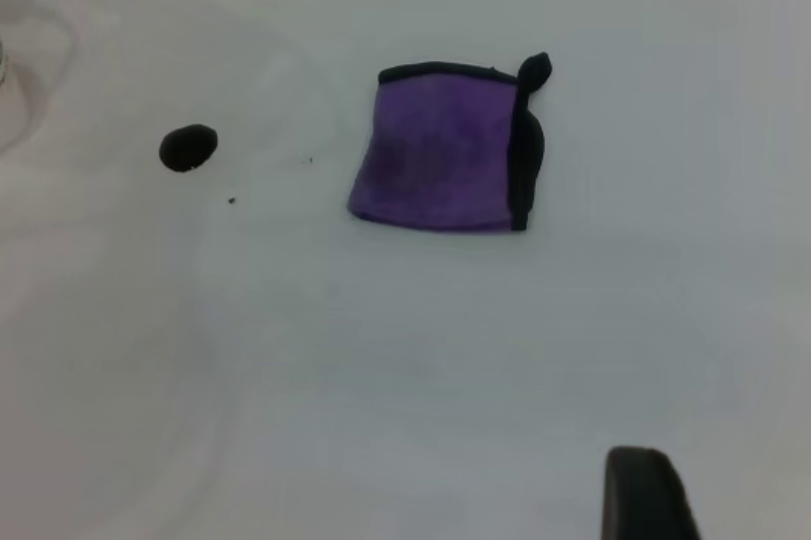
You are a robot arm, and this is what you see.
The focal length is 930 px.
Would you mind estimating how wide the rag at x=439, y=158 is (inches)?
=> Around 4.3 in.
